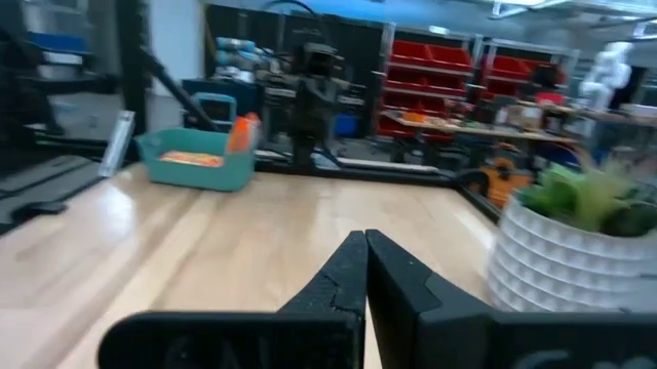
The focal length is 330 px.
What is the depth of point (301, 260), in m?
0.392
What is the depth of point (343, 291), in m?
0.065
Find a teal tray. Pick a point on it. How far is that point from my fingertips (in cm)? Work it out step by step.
Where the fingertips would meet: at (362, 242), depth ≈ 10.9 cm
Teal tray: at (224, 178), depth ≈ 53.7 cm
Forward = object depth − fingertip depth = 53.7 − 10.9 = 42.8 cm
Right of the fingertips ≈ -18.2 cm
Down from the fingertips ≈ -3.0 cm
Distance = √(forward² + right² + down²) = √(42.8² + (-18.2)² + (-3.0)²) = 46.6 cm
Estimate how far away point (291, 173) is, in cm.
65.8
